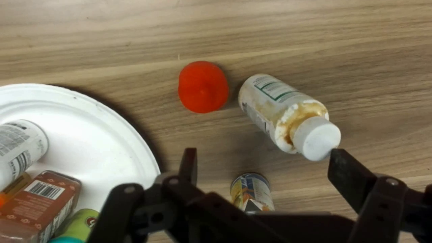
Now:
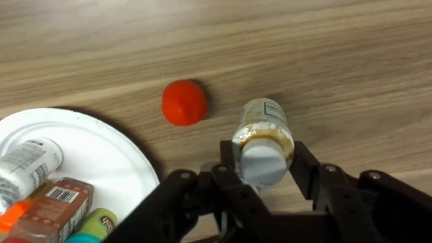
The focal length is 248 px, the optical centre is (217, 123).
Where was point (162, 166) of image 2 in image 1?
[166, 161]
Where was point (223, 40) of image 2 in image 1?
[250, 21]
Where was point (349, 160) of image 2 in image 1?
[366, 161]
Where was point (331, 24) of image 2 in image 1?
[364, 13]
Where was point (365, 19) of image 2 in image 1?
[399, 11]
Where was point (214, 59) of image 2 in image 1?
[238, 42]
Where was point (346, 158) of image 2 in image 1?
[364, 158]
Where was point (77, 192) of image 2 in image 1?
[63, 188]
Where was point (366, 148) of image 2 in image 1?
[384, 149]
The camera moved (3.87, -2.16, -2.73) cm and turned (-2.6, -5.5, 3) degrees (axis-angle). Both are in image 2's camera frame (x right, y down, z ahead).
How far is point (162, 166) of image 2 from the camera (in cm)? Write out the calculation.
Match in image 1: (166, 161)
Lens distortion: small
Corrected for the turn = (166, 161) rotated by (2.6, 5.5, -3) degrees = (192, 151)
Disparity in x = 192 − 162 = 30 px
Pixels from centre = 192 − 217 = -25 px
Depth = (focal length × move right − pixels from centre × move ahead) ÷ disparity = (248 × 3.87 − (-25) × (-2.73)) ÷ 30 = (959.76 − 68.25) ÷ 30 = 891.51 ÷ 30 = 29.7 cm
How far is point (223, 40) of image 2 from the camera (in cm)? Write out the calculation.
Match in image 1: (250, 21)
Lens distortion: small
Corrected for the turn = (250, 21) rotated by (2.6, 5.5, -3) degrees = (270, 3)
Disparity in x = 270 − 223 = 47 px
Pixels from centre = 270 − 217 = 53 px
Depth = (focal length × move right − pixels from centre × move ahead) ÷ disparity = (248 × 3.87 − 53 × (-2.73)) ÷ 47 = (959.76 − (-144.69)) ÷ 47 = 1104.45 ÷ 47 = 23.5 cm
